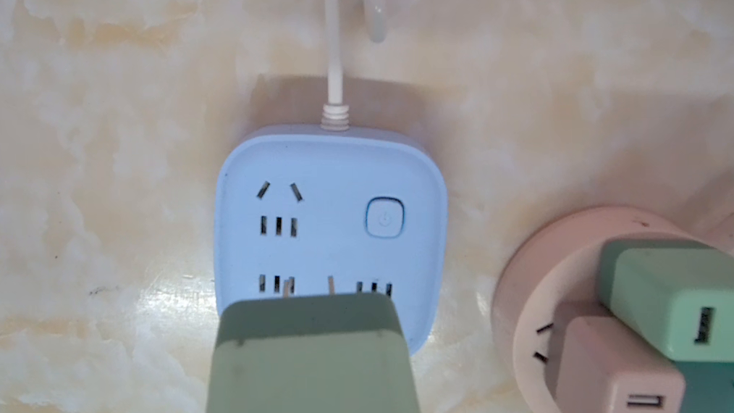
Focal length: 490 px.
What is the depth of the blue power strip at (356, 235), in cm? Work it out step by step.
True size ≈ 9.7 cm
Endpoints: (215, 214), (444, 249)
Size in the image = sqrt((444 - 215)^2 + (249 - 214)^2) = 232 px
Distance from the camera = focal length * true size / size in the image = 490 * 9.7 / 232 = 20.5 cm
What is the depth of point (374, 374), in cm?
9.2
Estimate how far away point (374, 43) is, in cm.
21.3
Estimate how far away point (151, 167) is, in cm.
23.2
